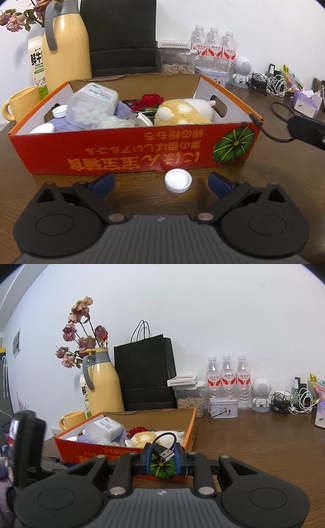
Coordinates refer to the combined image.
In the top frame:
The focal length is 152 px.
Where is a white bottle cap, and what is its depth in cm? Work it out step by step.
Position in the image: (178, 180)
Opposite edges: (164, 180), (192, 180)
Apparent span = 192 - 164 = 28 px
True span ~ 3.1 cm
Distance from the camera = focal length * true span / apparent span = 152 * 3.1 / 28 = 16.8 cm
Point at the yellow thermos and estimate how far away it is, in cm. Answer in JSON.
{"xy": [66, 46], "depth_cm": 26.0}
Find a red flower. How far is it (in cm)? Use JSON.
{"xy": [151, 100], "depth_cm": 24.0}
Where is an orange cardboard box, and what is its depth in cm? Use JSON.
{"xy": [130, 150], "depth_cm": 15.1}
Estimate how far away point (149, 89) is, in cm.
34.6
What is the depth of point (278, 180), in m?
0.167
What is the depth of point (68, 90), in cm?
29.0
